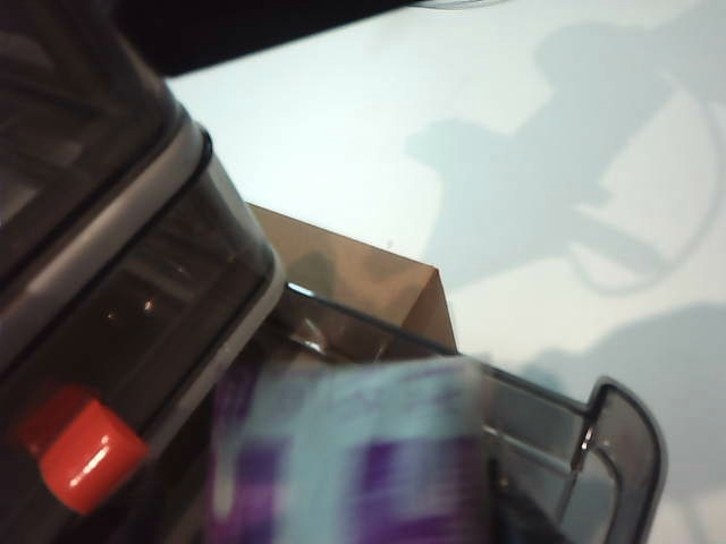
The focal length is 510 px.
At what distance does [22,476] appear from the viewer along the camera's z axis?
0.370 ft

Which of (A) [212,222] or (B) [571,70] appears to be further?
(B) [571,70]

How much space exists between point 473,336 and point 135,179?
204 mm

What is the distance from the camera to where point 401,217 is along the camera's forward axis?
0.34 metres

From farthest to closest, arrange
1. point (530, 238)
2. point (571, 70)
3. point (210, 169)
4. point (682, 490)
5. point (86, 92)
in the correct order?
point (571, 70) > point (530, 238) > point (682, 490) > point (210, 169) > point (86, 92)

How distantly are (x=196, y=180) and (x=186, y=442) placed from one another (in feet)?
0.27

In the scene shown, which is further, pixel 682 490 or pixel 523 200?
pixel 523 200

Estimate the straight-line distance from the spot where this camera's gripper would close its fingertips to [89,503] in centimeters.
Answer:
4.6

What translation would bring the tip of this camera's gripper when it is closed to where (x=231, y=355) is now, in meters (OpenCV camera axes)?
(-0.032, -0.014, 0.056)

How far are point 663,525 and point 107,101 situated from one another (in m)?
0.24

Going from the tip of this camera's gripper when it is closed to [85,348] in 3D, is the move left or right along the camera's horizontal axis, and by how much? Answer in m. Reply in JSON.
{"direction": "left", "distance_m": 0.055}

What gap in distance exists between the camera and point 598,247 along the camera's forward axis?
290 mm

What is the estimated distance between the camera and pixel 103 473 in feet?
0.33

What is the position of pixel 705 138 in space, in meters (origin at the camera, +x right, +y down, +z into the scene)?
(0.203, -0.082, 0.315)

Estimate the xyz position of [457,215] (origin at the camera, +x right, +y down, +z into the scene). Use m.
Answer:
(0.054, -0.037, 0.326)

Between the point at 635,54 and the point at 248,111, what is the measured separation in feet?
1.00

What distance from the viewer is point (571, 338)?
0.865 ft

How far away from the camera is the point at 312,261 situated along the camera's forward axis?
8.44 inches

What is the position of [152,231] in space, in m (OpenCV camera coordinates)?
(-0.050, -0.010, 0.118)

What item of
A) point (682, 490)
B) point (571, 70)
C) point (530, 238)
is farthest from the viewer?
point (571, 70)

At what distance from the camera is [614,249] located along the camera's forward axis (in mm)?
286

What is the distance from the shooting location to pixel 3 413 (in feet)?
0.34

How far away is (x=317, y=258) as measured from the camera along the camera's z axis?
0.21 m

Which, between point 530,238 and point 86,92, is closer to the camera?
point 86,92

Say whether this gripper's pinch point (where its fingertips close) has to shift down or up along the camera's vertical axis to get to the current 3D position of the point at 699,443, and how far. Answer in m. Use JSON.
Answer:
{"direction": "down", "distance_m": 0.036}

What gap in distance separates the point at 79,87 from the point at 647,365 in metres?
0.25

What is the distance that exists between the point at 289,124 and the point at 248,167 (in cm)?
5.2
